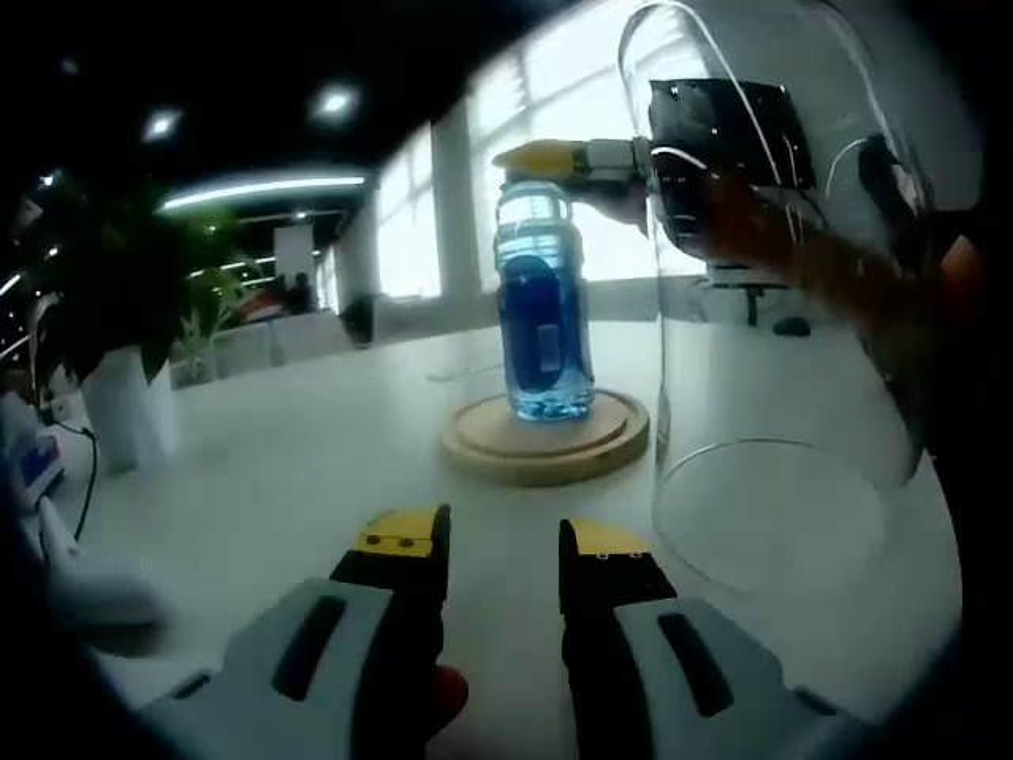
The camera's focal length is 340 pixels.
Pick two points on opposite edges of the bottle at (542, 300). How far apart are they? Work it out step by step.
True span ≈ 6.5 cm
Edge pixels: (498, 304), (585, 297)
Apparent span = √((585 - 498)² + (304 - 297)²) = 87 px
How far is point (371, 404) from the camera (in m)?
0.42
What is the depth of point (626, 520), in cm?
15.6
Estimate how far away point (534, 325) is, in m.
0.24
